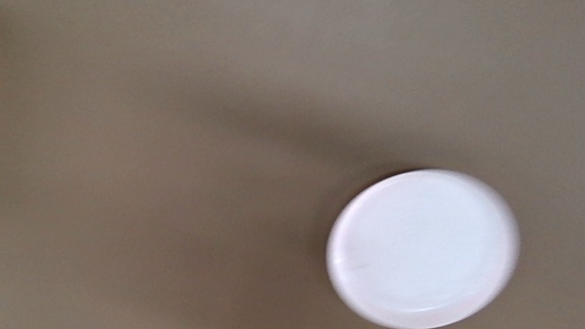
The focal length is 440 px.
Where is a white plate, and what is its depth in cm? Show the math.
Position in the image: (422, 250)
Opposite edges: (328, 273), (516, 226)
Apparent span = sqrt((516 - 328)**2 + (273 - 226)**2) = 194 px
Real span ~ 20.1 cm
Depth = focal length * real span / apparent span = 440 * 20.1 / 194 = 45.6 cm
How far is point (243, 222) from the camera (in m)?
0.504
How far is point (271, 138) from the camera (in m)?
0.466
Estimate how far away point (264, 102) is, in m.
0.455
